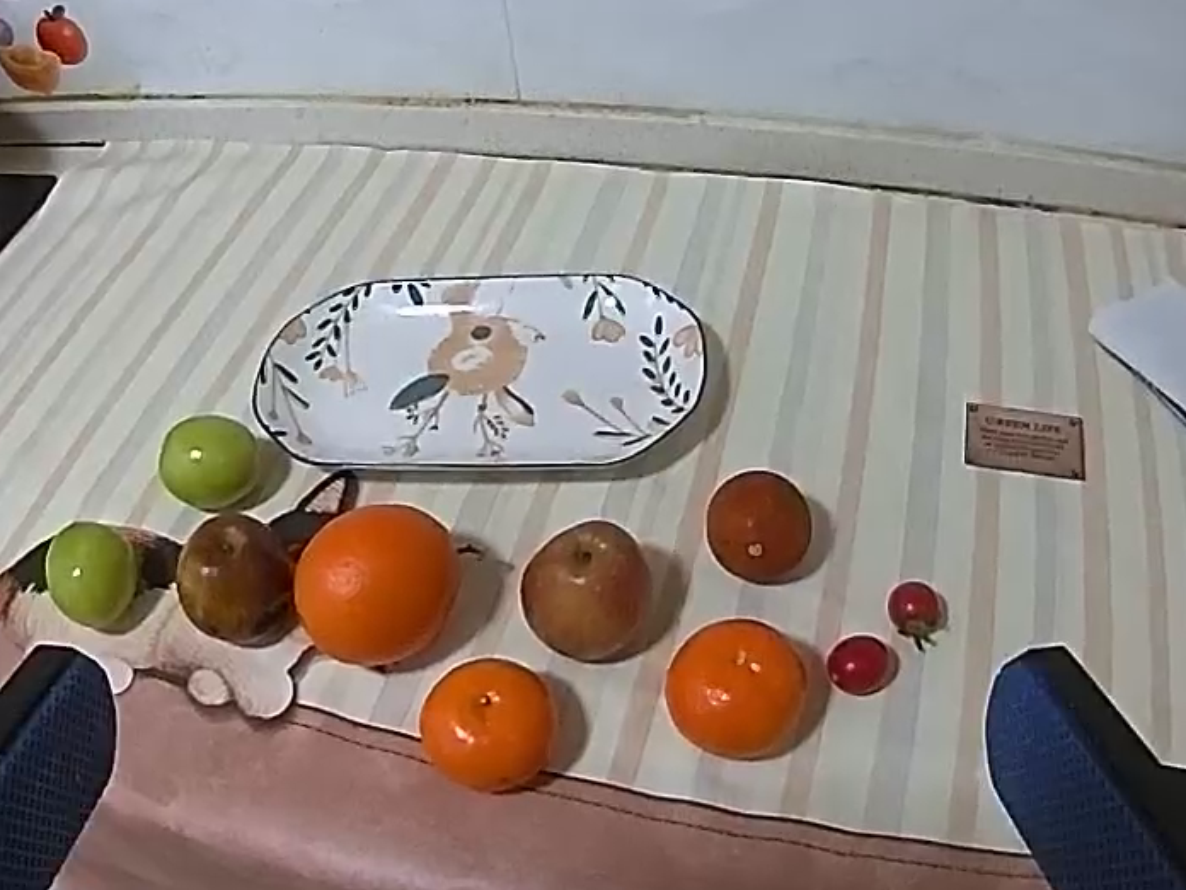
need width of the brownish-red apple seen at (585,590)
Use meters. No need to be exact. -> 0.06 meters
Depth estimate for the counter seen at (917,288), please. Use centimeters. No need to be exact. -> 68 centimeters
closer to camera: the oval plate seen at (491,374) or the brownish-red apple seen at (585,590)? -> the brownish-red apple
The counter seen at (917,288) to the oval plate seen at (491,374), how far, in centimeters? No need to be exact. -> 29 centimeters
